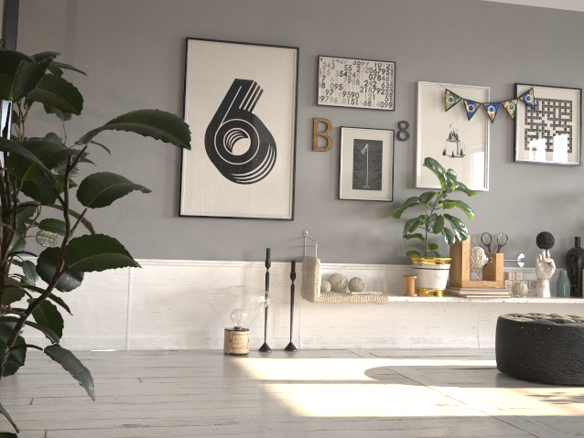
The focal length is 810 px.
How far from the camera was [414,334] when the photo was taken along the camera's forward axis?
5939 mm

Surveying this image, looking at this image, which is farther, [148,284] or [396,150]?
[396,150]

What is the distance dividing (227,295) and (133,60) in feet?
5.63

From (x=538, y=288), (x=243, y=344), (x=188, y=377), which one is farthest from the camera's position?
(x=538, y=288)

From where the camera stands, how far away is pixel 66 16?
5.32m

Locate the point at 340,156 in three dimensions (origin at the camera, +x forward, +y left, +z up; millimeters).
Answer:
(5784, -350, 447)

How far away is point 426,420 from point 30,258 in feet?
9.34

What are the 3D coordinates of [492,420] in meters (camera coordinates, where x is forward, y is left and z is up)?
(3.68, -0.89, -0.89)

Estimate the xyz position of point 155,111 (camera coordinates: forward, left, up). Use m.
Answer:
(1.64, 0.28, 0.22)

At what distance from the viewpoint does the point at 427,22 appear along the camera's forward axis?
19.7ft

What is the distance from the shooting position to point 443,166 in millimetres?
5993

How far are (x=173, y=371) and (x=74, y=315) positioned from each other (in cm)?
104

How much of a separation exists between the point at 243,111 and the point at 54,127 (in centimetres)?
127

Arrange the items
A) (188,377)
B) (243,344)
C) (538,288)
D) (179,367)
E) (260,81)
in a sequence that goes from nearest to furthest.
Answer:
(188,377), (179,367), (243,344), (260,81), (538,288)

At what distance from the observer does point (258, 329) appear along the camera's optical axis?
5.64 meters

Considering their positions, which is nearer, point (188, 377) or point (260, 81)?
point (188, 377)

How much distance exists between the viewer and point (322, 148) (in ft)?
18.9

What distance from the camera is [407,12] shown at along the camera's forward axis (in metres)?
5.95

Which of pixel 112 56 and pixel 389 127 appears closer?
pixel 112 56

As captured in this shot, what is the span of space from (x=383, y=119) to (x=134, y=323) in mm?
2276

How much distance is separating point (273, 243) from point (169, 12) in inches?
69.1

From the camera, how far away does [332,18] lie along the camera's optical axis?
580 centimetres

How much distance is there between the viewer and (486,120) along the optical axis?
6086mm
